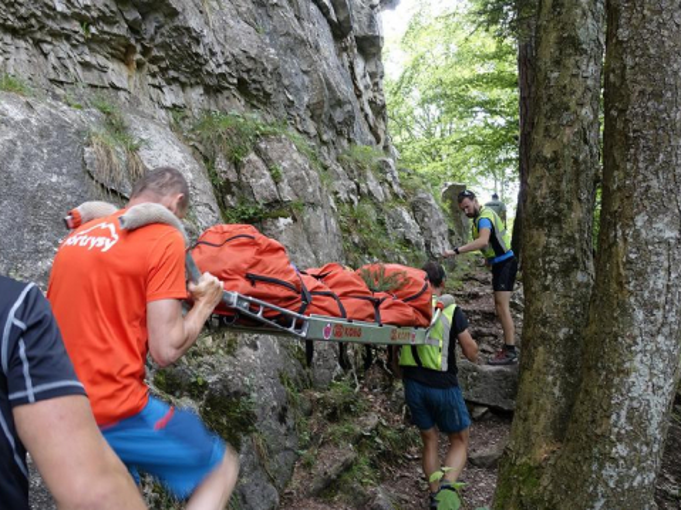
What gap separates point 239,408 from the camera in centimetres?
530

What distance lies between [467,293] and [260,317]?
8.80m

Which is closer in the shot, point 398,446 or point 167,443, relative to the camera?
point 167,443

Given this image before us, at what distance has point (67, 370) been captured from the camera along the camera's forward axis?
137 cm

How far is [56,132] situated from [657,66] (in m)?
5.34

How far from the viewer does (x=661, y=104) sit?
3.58 metres

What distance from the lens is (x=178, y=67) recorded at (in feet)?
27.8

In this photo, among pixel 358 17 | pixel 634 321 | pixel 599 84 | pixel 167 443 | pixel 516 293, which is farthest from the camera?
pixel 358 17

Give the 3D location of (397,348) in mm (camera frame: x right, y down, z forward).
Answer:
(626, 1040, 6278)

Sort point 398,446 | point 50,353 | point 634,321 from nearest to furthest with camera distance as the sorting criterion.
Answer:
1. point 50,353
2. point 634,321
3. point 398,446

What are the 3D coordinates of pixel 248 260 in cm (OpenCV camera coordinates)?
(-62, 4, 376)

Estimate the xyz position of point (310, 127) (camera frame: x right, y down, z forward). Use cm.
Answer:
(-60, -256, 1125)

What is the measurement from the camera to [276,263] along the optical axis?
3897 millimetres

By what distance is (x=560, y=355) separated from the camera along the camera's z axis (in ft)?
14.0

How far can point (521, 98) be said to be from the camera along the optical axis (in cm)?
1149

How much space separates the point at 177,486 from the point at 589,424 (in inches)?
102

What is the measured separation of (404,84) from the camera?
2915cm

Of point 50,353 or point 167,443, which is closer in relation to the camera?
point 50,353

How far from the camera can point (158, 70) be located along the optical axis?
8.24 metres

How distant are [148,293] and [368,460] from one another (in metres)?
4.40

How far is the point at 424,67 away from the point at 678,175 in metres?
26.4

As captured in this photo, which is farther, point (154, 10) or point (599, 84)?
point (154, 10)

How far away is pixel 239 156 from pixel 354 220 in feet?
10.0
